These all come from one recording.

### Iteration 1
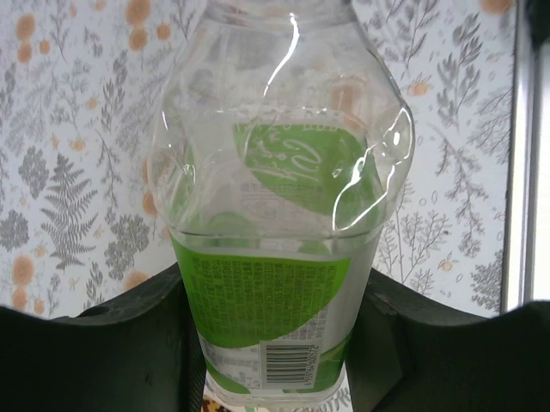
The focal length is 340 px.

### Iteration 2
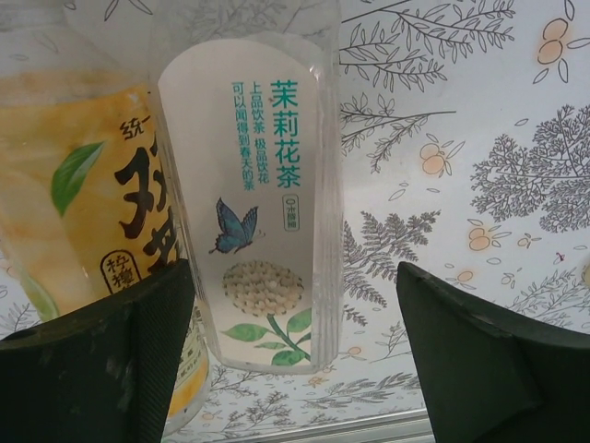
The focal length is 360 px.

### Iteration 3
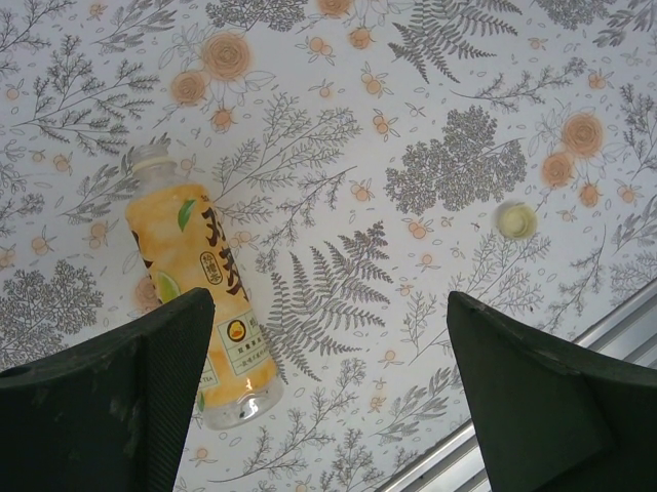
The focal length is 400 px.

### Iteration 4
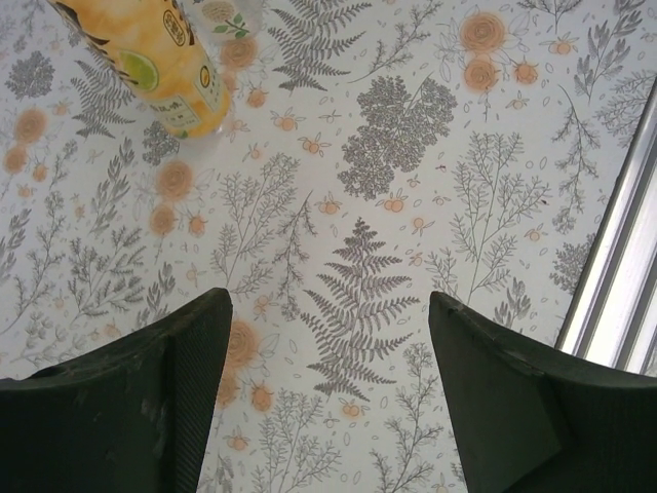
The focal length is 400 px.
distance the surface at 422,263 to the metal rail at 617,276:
0.16 m.
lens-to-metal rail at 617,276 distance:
0.32 m.
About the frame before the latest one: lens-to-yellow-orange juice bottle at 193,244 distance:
0.28 m.
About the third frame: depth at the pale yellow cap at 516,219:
0.36 m.
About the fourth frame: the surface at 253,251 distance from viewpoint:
0.38 m.
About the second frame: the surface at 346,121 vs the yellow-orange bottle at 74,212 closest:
The yellow-orange bottle at 74,212.
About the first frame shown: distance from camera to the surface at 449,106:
0.32 m.
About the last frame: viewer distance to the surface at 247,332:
0.37 m.
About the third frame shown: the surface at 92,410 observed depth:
0.07 m.
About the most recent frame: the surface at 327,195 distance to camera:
0.37 m.
